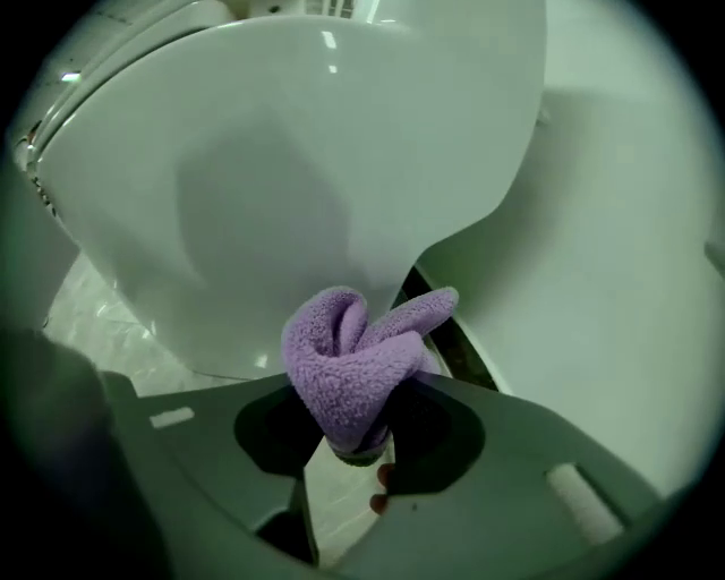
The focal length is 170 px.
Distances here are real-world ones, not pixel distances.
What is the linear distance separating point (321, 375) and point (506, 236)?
30.2cm

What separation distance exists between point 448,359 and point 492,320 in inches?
5.00

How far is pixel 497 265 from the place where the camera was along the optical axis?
22.8 cm

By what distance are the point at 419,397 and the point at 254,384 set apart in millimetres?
69

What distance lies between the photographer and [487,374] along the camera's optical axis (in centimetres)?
23.3

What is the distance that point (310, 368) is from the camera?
0.061m

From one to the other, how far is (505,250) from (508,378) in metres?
0.202

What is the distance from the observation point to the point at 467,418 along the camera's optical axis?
1.68 inches

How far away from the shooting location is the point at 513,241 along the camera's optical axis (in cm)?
20.1

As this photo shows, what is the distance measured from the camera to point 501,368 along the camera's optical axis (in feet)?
0.700

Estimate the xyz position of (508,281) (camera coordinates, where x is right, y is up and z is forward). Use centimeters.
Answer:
(22.3, 0.2, 21.3)

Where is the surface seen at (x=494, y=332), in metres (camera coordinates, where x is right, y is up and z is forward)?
(0.218, -0.081, 0.232)

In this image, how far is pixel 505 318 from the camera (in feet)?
0.705

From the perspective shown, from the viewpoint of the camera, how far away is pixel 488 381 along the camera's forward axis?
22.9 cm
